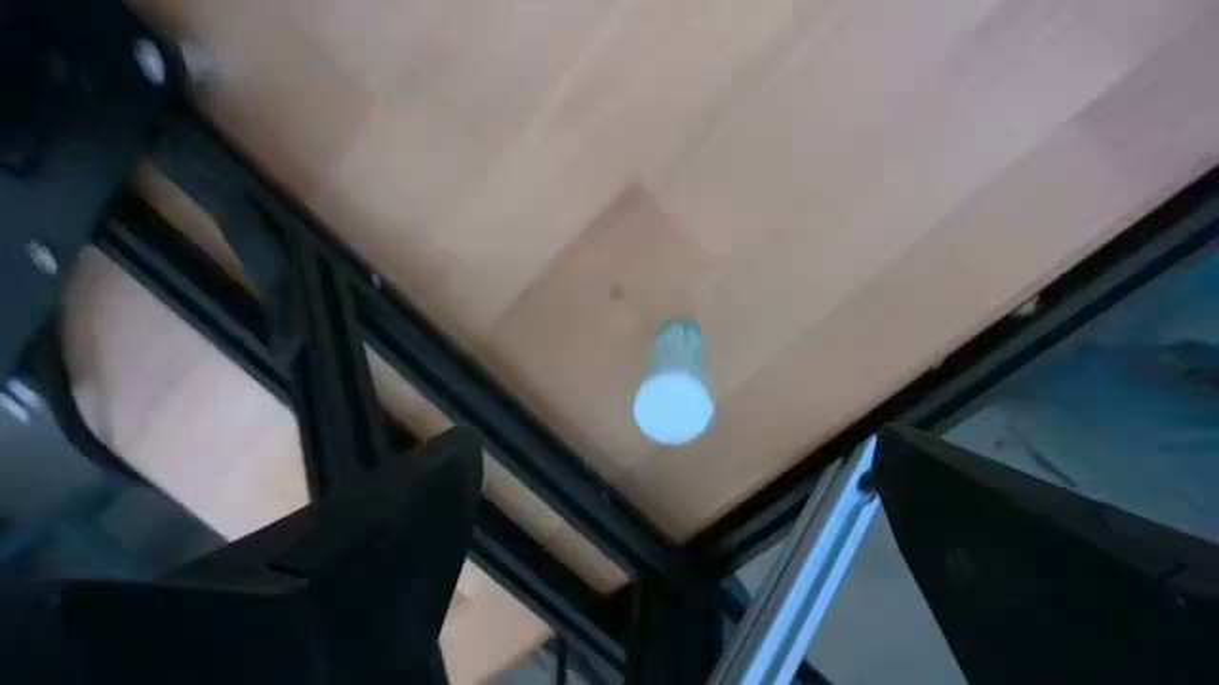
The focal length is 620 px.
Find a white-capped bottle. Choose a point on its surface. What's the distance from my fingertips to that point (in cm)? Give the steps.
Where the fingertips would meet: pixel (672, 456), depth: about 11.0 cm
White-capped bottle: pixel (671, 389), depth: about 20.7 cm
Forward = object depth - fingertip depth = 20.7 - 11.0 = 9.7 cm
Right of the fingertips: about 0.9 cm
Down from the fingertips: about -0.5 cm
Distance = sqrt(forward^2 + right^2 + down^2) = sqrt(9.7^2 + 0.9^2 + (-0.5)^2) = 9.8 cm
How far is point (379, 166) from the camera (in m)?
0.256
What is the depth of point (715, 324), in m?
0.263
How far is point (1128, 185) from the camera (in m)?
0.222
